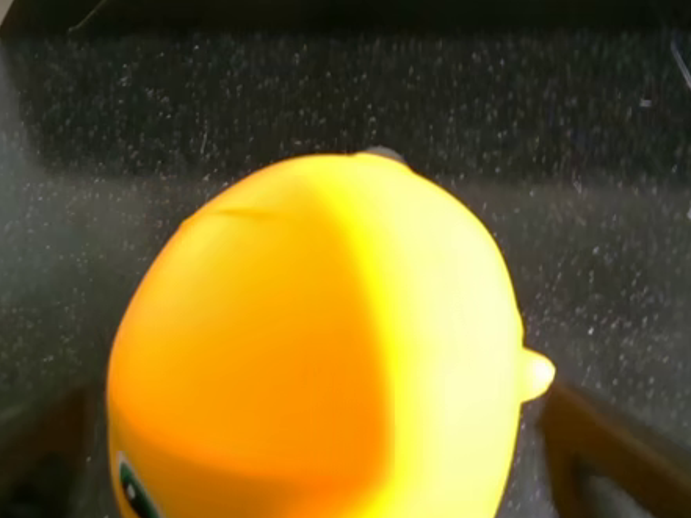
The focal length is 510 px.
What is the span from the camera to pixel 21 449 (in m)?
0.087

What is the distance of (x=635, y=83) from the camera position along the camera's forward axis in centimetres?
24.7

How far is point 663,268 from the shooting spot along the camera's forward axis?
8.16 inches

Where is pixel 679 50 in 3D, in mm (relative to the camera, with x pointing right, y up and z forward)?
(154, 97, 255)

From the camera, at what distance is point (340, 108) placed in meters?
0.245

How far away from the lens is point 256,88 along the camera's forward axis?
0.252m

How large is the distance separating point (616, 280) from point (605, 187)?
0.043 m

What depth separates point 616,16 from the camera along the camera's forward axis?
0.265 meters

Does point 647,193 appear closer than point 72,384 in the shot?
No

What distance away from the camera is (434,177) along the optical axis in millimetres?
227

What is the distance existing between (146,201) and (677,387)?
0.718 feet

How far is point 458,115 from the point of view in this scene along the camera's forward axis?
0.242 metres

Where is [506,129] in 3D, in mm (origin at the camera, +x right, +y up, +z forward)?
(72, 59, 238)

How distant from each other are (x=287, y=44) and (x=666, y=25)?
0.600ft

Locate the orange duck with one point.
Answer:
[318,351]

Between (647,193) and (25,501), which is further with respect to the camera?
(647,193)

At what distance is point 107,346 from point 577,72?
244mm

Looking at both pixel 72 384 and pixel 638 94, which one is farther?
pixel 638 94
